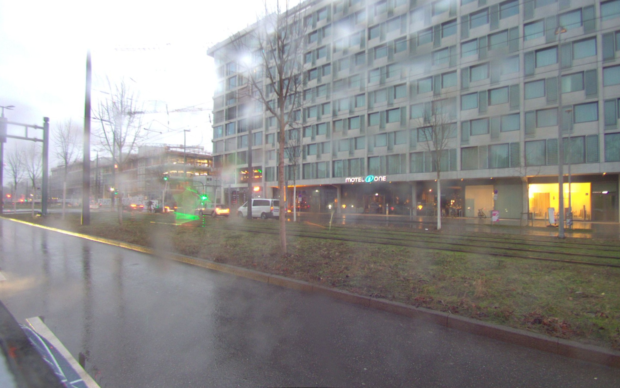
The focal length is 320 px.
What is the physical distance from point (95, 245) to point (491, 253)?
11741mm

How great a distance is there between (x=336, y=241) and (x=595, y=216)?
31636mm

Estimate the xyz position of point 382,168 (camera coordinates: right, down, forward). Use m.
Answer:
(9.78, -3.04, 40.84)

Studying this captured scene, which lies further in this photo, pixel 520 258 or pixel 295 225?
pixel 295 225

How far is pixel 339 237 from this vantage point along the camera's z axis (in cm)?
1158

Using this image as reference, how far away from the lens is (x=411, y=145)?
3845cm

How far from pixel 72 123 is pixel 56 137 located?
1289 mm

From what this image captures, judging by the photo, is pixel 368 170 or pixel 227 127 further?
pixel 227 127

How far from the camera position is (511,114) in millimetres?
32013

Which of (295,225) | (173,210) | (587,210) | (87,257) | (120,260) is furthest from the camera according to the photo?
(173,210)

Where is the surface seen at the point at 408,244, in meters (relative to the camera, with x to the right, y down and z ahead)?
(3.10, 1.51, 9.70)

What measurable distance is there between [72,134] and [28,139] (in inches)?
197

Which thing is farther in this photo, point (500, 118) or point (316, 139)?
point (316, 139)

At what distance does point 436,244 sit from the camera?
9703mm

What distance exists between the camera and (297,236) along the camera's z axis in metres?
11.9

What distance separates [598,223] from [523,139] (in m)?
9.58

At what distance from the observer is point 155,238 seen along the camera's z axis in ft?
38.1

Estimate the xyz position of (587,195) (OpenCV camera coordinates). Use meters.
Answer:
(25.92, 0.19, 29.55)

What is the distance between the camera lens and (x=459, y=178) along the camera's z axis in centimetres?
3465

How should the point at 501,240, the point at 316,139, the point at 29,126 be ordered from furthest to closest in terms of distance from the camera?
the point at 316,139 > the point at 29,126 > the point at 501,240

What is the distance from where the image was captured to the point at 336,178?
45.8 m

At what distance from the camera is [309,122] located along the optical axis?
27.2 feet

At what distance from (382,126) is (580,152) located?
19.8 metres
